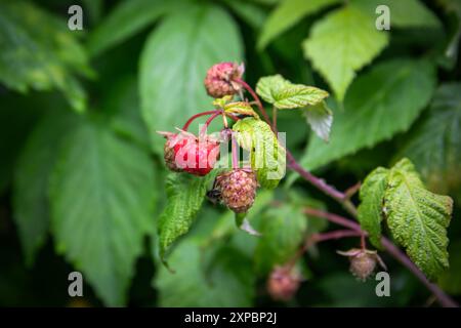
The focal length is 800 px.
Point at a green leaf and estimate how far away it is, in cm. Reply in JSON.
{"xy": [101, 207], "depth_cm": 41.5}
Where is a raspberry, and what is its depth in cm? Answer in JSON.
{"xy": [190, 153], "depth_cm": 25.6}
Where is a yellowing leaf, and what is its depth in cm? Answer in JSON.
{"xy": [373, 204], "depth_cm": 28.0}
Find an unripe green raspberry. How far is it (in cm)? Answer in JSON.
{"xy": [238, 189], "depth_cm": 25.6}
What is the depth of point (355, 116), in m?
0.373
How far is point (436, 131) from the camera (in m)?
0.369
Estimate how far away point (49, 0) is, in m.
0.533
